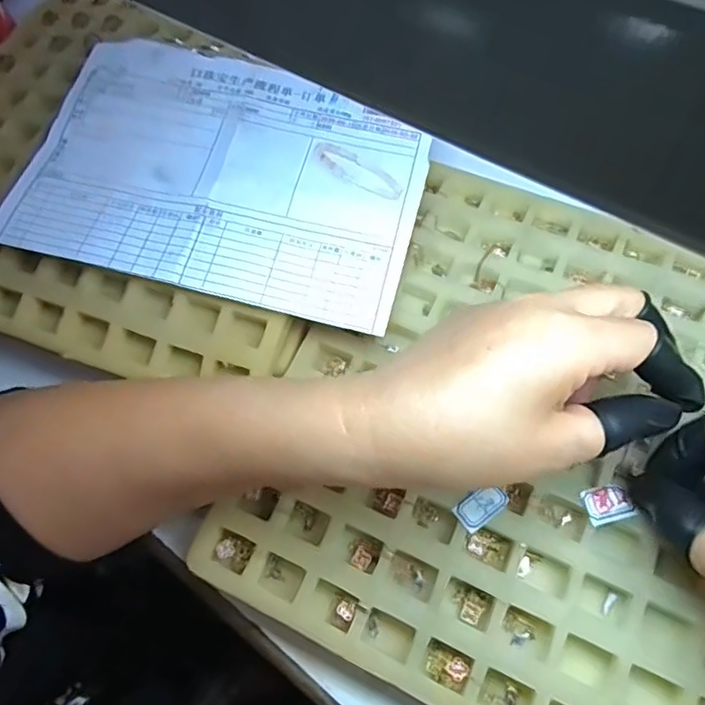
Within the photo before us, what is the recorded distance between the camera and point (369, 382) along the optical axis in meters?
0.219

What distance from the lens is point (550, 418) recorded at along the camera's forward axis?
0.662 ft

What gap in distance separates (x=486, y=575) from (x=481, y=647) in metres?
0.028

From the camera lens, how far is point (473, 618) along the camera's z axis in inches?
9.99

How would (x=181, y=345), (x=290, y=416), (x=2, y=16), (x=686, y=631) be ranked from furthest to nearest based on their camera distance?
(x=2, y=16)
(x=181, y=345)
(x=686, y=631)
(x=290, y=416)

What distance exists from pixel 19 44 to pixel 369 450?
1.262ft

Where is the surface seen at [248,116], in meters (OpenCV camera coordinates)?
(-0.059, -0.134, 0.331)

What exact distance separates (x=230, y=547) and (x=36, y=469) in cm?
9.3

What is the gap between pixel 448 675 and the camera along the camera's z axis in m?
0.245

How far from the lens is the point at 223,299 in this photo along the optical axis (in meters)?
0.293

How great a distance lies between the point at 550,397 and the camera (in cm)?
19.7

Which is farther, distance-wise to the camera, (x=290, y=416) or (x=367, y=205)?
(x=367, y=205)

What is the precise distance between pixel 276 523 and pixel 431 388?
0.113 m

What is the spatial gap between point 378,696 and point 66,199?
11.19 inches

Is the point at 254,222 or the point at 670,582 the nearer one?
the point at 670,582

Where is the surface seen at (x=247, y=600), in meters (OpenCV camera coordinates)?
(-0.046, 0.109, 0.256)

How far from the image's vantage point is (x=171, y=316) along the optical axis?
0.968 feet

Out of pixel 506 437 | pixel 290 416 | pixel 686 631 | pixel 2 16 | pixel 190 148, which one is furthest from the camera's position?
pixel 2 16

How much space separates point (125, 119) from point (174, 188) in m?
0.059

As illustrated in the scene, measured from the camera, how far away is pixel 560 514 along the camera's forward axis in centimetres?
27.1

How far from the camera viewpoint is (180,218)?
305mm

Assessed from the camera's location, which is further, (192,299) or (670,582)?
(192,299)

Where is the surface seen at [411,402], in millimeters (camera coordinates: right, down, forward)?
(20, 17, 200)
